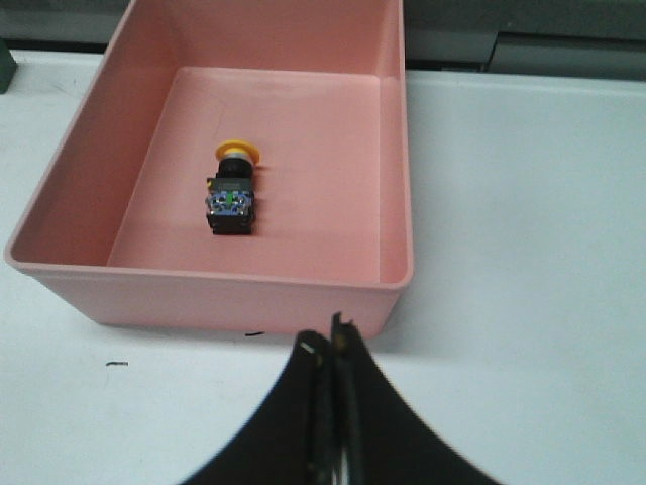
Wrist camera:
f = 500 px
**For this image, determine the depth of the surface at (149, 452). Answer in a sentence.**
I'd say 324 millimetres.

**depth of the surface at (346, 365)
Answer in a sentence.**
Its depth is about 93 millimetres.

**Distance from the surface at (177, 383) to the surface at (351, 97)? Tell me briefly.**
Close to 321 millimetres.

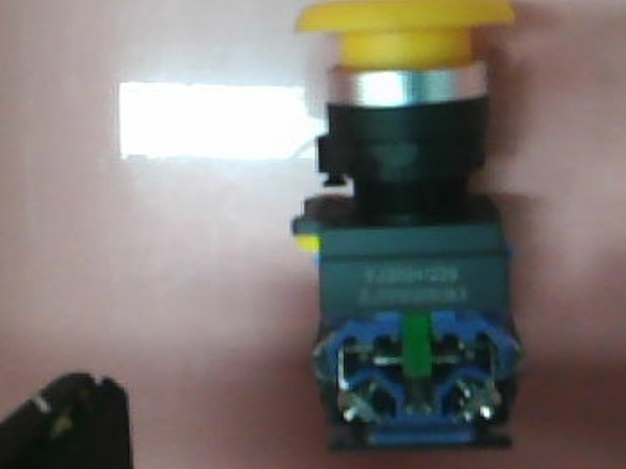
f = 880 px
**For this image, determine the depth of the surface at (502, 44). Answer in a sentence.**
I'd say 177 millimetres.

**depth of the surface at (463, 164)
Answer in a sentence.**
Its depth is about 152 millimetres.

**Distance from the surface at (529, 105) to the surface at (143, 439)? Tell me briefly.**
Close to 108 millimetres.

